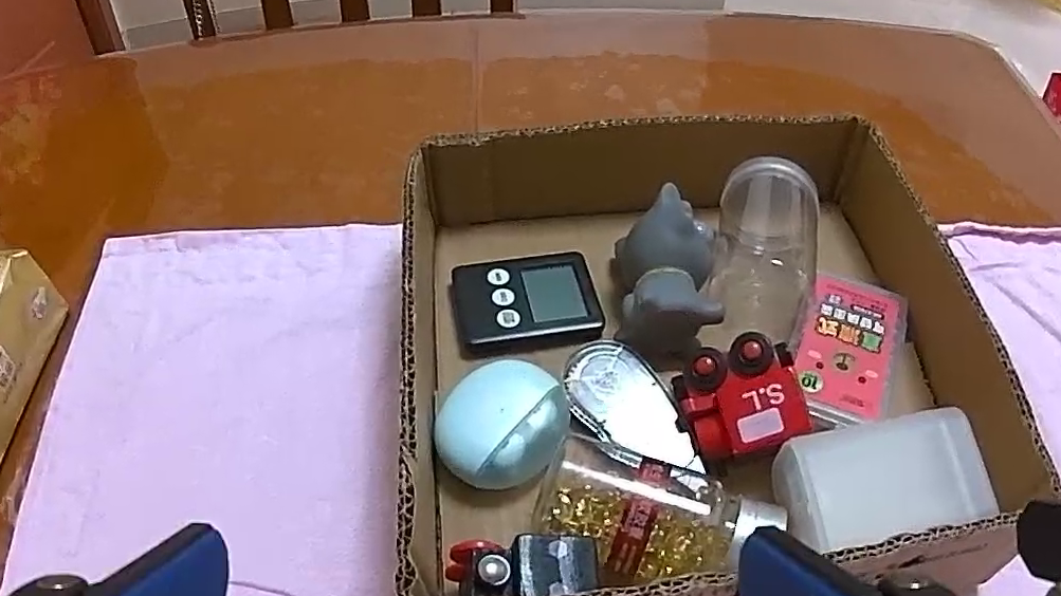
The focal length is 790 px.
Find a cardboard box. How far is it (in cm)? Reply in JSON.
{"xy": [948, 260], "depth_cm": 32.0}
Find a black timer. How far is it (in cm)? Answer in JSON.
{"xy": [524, 300], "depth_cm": 38.4}
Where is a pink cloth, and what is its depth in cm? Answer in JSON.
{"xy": [218, 375], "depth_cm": 39.4}
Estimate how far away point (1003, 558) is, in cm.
26.7
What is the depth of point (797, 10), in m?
2.08
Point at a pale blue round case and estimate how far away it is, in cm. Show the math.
Position in the image: (498, 424)
Edges: (501, 359), (501, 490)
Size in pixels = 490 − 359 = 131 px
Physical size ≈ 5.6 cm
Distance = focal length × physical size ÷ size in pixels = 790 × 5.6 ÷ 131 = 33.8 cm
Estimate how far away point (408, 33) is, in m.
0.60
